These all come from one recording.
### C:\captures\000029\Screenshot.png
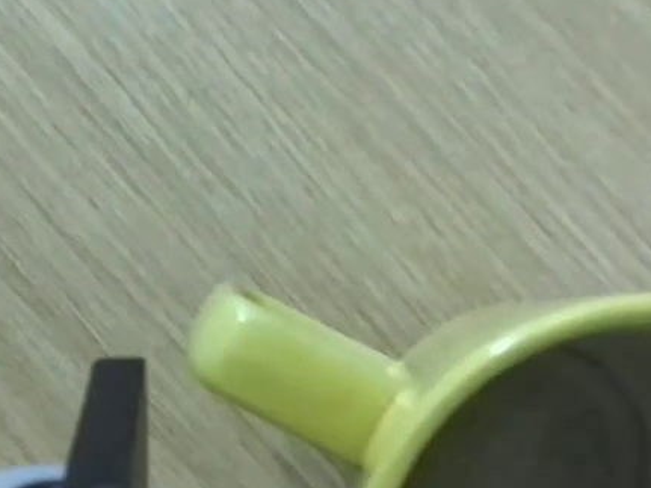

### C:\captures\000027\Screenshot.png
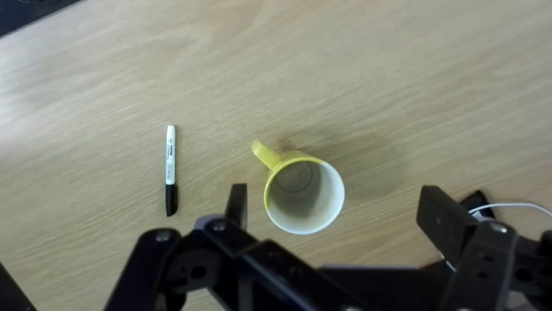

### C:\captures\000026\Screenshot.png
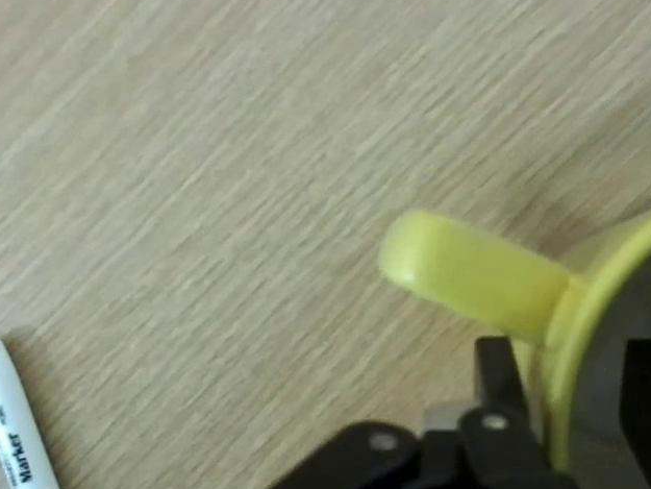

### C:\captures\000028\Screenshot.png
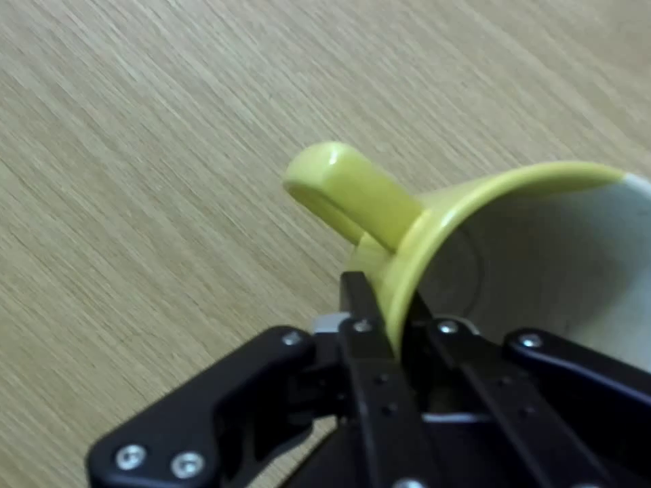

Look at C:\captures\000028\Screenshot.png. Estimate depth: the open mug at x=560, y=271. That's 206 mm.
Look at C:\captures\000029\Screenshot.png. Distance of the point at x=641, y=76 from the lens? It's 265 mm away.
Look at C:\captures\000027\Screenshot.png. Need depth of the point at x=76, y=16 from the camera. Roughly 397 mm from the viewpoint.
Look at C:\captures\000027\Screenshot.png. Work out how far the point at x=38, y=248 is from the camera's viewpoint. Roughly 473 mm.
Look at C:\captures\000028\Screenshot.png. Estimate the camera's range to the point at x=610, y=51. That's 235 mm.
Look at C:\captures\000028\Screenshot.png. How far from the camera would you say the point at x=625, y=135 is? It's 239 mm away.
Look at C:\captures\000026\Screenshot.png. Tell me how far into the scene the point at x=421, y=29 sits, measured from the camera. Its depth is about 219 mm.
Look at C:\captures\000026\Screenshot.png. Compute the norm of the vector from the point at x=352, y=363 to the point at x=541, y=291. roughly 83 mm
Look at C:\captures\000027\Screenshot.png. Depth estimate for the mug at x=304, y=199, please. Close to 463 mm.
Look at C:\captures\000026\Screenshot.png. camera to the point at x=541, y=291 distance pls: It's roughly 155 mm from the lens.
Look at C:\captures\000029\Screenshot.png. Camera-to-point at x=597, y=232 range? Maybe 267 mm.
